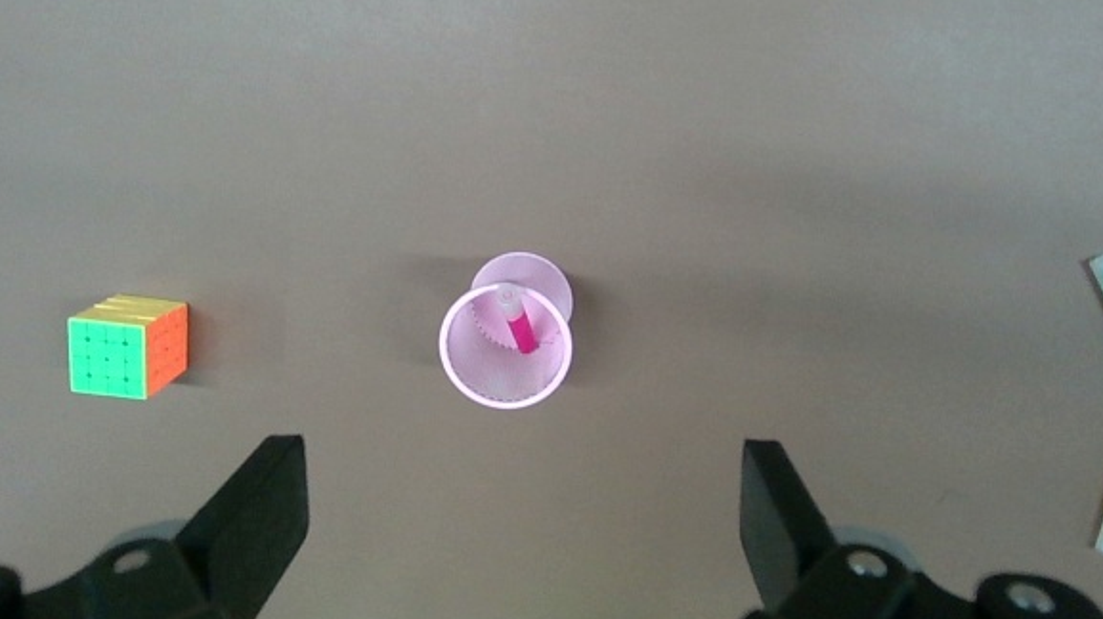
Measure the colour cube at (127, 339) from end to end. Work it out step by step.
Physical size ≈ 8.0 cm
Endpoints: (126, 396), (129, 296)
Apparent size = √((129 − 126)² + (396 − 296)²) = 100 px
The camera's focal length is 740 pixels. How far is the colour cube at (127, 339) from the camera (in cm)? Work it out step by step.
Distance = focal length × physical size / apparent size = 740 × 8.0 / 100 = 59.2 cm
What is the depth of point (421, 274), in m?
0.594
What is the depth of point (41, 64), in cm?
57.4
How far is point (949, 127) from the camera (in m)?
0.556
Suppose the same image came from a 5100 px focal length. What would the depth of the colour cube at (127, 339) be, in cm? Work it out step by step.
Distance = focal length × physical size / apparent size = 5100 × 8.0 / 100 = 408.0 cm
